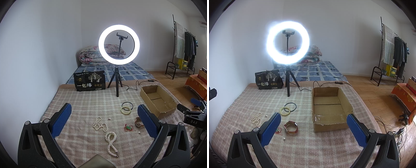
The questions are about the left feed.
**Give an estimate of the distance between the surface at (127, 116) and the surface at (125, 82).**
381 mm

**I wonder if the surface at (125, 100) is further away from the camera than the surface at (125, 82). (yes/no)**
no

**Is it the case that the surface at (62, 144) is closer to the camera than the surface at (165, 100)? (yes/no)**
yes

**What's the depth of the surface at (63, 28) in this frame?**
656 mm

